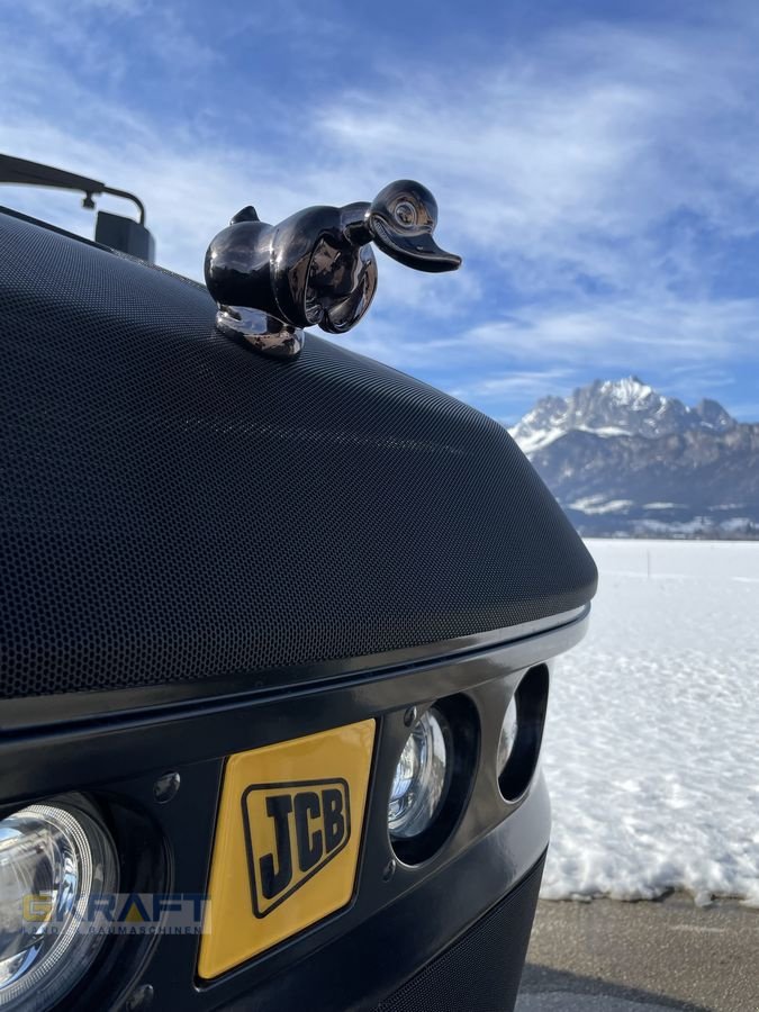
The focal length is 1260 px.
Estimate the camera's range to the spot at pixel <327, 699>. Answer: About 75.5 centimeters from the camera.
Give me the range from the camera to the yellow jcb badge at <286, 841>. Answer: Looks like 76.0 centimeters.
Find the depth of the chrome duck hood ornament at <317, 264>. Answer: That's 87.6 centimeters.
